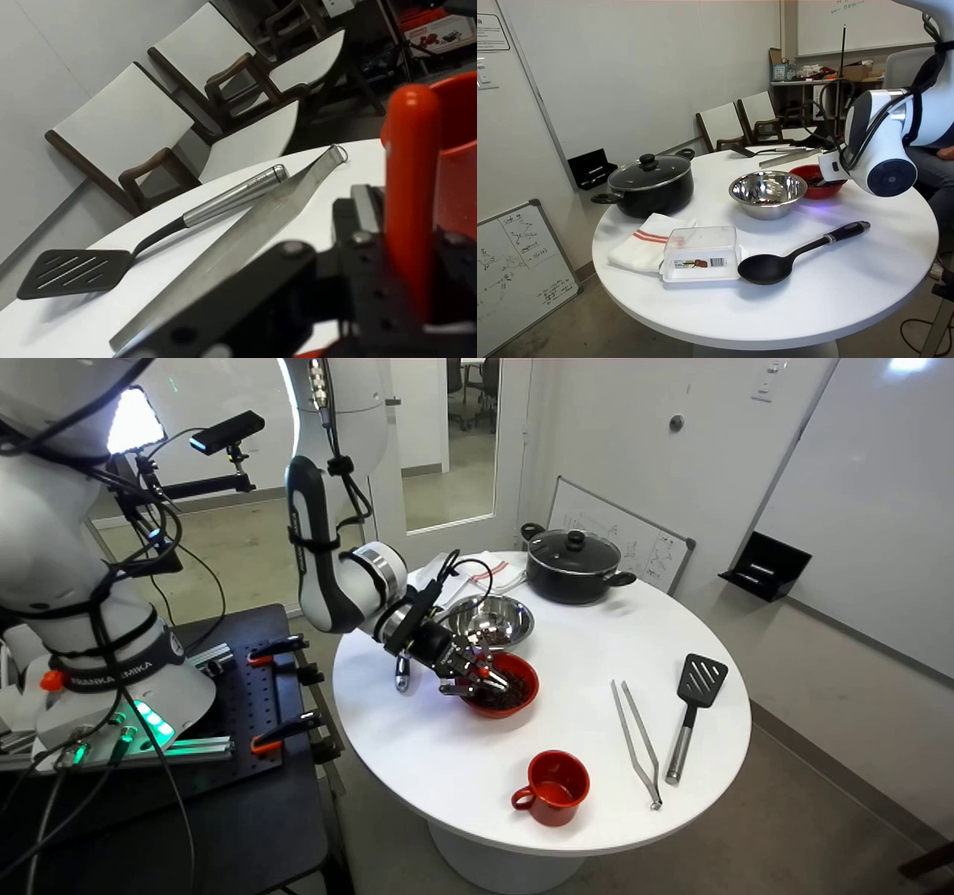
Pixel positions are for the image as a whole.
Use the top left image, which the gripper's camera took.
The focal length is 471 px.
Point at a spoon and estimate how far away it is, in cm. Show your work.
Position in the image: (410, 195)
Opposite edges: (384, 203), (434, 203)
Apparent span = 434 - 384 = 50 px
Real span ≈ 1.2 cm
Depth = focal length · real span / apparent span = 471 · 1.2 / 50 = 11.3 cm
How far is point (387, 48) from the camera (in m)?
2.440
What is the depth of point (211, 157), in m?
1.759
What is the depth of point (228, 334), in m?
0.090
